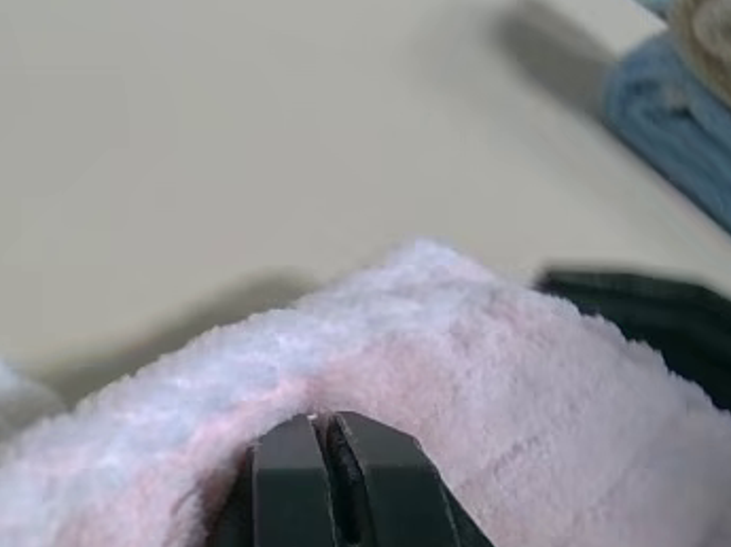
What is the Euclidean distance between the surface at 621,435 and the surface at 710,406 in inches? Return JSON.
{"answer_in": 1.1}
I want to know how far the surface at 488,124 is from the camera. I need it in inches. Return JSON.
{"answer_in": 11.1}
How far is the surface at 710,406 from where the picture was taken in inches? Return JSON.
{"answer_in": 5.9}
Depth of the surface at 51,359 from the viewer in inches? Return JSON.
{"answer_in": 4.1}
